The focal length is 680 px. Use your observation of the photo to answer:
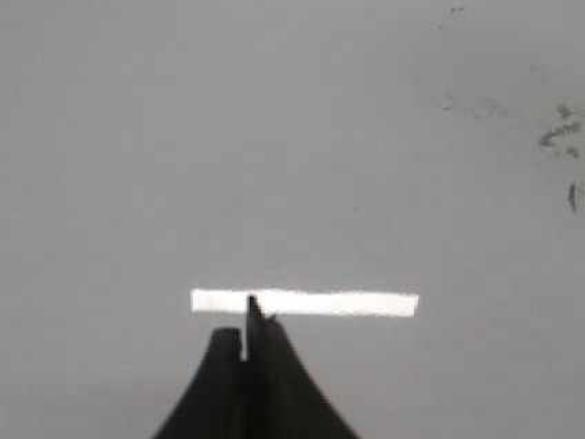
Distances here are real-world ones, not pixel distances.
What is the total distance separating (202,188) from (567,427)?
21.0cm

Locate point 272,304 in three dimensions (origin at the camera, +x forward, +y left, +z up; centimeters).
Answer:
(34.1, 1.0, -4.2)

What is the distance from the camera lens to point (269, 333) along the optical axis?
0.358ft

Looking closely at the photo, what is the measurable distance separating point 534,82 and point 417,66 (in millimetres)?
61

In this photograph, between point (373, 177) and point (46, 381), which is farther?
point (373, 177)

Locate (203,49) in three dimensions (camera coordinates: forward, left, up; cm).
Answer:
(36.3, 4.8, 9.2)

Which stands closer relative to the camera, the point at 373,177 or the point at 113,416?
the point at 113,416

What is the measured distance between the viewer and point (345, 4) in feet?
1.22

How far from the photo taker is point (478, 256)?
1.154 feet

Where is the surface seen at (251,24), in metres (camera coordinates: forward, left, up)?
(0.367, 0.022, 0.107)

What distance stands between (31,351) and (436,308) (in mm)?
201

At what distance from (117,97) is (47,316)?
119 mm

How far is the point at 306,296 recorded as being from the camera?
1.125ft

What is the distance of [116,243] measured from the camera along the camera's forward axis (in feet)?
1.12

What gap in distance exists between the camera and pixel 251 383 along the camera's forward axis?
9.3 centimetres

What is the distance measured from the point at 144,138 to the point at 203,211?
0.05 m

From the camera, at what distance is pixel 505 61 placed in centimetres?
37.1

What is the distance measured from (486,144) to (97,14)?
0.22m

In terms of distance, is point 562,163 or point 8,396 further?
point 562,163

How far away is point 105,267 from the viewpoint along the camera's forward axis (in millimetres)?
339

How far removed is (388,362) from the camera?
0.34 meters
